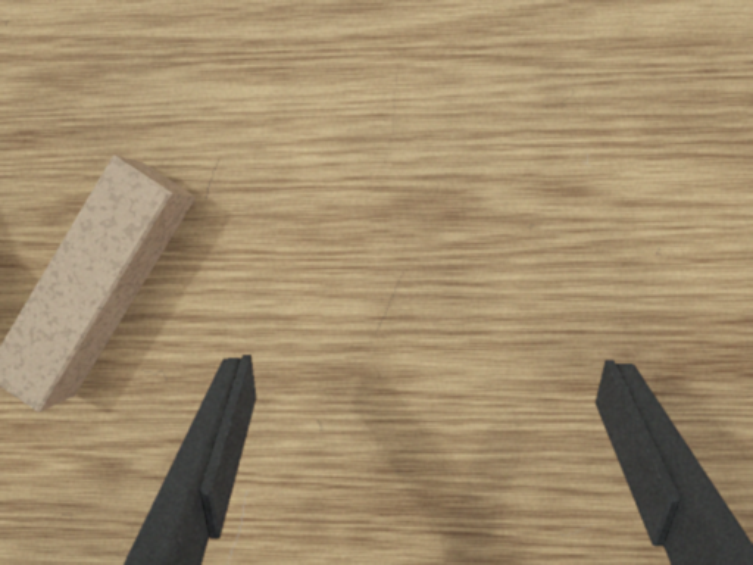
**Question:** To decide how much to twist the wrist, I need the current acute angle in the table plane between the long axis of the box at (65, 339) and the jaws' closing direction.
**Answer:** 58°

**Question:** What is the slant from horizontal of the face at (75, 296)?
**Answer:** 0°

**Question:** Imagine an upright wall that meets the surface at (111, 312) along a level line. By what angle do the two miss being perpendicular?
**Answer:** 90°

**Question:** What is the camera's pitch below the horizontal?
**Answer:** 84°

